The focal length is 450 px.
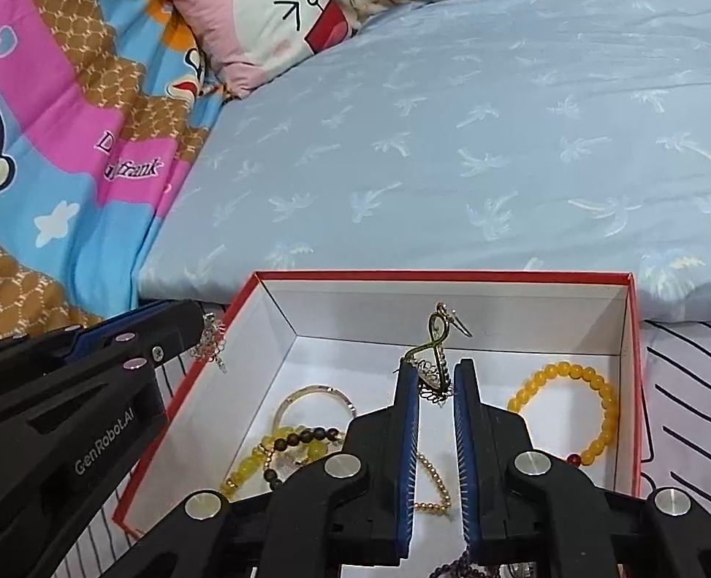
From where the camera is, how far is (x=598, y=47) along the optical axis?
470mm

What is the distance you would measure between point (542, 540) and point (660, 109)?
1.360 ft

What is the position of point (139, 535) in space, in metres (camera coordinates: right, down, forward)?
(-0.118, 0.127, 0.191)

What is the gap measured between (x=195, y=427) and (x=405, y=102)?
405 mm

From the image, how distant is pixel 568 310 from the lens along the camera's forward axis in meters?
0.213

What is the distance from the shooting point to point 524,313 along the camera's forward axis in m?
0.226

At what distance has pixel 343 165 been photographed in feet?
1.369

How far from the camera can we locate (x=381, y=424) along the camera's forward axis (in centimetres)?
9.8

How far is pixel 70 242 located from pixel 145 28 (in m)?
0.453

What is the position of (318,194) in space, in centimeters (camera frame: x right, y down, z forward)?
(-3.4, -8.3, 39.5)

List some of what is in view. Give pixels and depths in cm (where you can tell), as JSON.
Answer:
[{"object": "gold earring", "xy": [438, 335]}, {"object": "red jewelry box", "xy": [449, 283], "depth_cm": 23.2}]

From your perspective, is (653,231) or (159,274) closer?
(653,231)

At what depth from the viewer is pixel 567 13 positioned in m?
0.591

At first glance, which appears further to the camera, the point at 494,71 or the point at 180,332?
the point at 494,71

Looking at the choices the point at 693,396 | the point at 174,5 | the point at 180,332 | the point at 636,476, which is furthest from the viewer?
the point at 174,5

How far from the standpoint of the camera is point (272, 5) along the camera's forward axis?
2.379 ft

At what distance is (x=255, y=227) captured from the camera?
39.0cm

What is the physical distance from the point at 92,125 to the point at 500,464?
0.641 meters
